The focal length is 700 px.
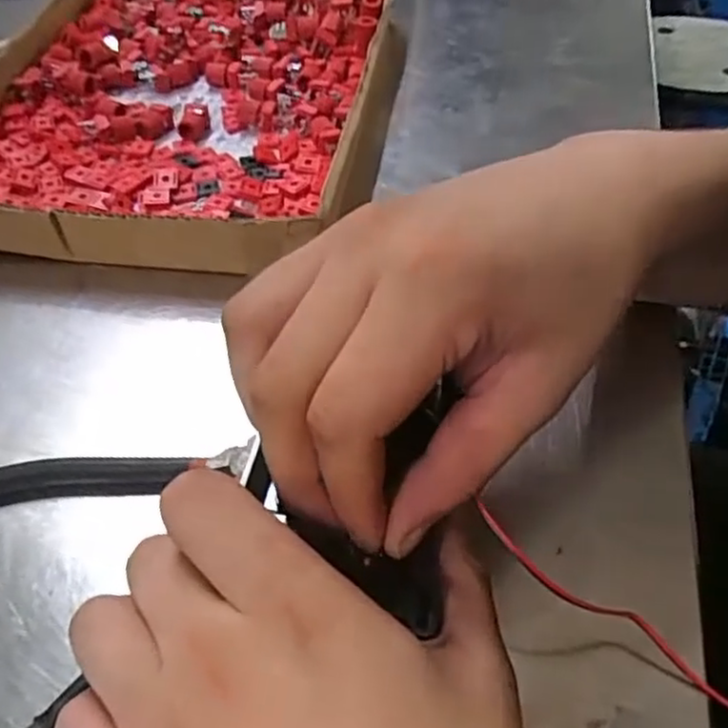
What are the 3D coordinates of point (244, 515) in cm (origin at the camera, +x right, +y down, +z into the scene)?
(-3.2, 4.1, 18.5)

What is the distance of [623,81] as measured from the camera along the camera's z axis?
48.5cm

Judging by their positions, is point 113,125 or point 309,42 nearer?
point 113,125

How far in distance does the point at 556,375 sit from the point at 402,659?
86mm

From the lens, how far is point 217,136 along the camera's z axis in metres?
0.428

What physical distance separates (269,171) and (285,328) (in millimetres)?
226

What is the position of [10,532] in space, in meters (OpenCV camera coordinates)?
(-0.545, 0.259, 1.029)

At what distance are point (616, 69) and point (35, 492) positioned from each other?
0.452m

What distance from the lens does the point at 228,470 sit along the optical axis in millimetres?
260

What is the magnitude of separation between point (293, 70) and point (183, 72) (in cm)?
7.6

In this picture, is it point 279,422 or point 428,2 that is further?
point 428,2

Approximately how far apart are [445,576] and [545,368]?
6.8 centimetres

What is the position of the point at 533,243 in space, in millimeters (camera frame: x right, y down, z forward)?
(43, -31, 184)

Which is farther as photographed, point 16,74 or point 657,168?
point 16,74

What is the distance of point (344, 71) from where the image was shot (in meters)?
0.454

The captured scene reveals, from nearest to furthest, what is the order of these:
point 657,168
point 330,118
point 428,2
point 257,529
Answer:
1. point 257,529
2. point 657,168
3. point 330,118
4. point 428,2

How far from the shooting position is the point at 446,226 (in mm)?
178

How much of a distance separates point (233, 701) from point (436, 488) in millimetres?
79

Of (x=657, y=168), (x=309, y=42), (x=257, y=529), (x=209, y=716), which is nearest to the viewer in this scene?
(x=209, y=716)

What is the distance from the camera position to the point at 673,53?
1.131 m

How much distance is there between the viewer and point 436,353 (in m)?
0.173

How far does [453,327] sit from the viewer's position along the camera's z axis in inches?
6.80

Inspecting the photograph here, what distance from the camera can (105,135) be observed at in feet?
1.349
